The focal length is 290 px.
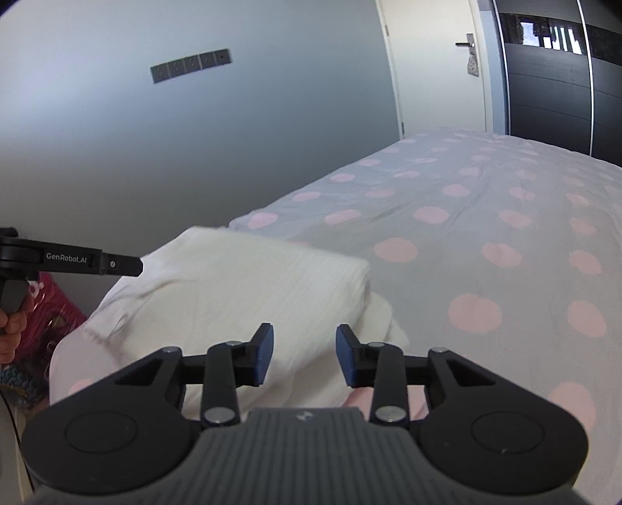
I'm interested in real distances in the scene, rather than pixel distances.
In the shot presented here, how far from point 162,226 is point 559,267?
151.9 cm

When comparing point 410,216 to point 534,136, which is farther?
point 534,136

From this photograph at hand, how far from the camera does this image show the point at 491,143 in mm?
896

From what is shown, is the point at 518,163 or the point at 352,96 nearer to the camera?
the point at 518,163

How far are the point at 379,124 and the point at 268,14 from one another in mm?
1225

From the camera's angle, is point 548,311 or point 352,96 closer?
point 548,311

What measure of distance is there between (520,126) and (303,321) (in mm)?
2277

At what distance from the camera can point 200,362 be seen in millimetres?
88

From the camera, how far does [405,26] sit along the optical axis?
5.307ft

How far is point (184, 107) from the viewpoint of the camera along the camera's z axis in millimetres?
1189

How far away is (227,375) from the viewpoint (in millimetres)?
74

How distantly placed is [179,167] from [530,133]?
2.293 metres

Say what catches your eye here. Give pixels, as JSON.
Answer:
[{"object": "pink bag", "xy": [54, 307]}]

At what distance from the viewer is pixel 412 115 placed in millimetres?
2114

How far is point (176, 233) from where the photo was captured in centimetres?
138.8

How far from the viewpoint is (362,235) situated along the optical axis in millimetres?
517

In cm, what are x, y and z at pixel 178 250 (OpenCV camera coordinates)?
(-15.6, -1.4, 32.6)

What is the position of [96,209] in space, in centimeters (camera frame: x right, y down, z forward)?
(-99.0, -24.7, 108.7)
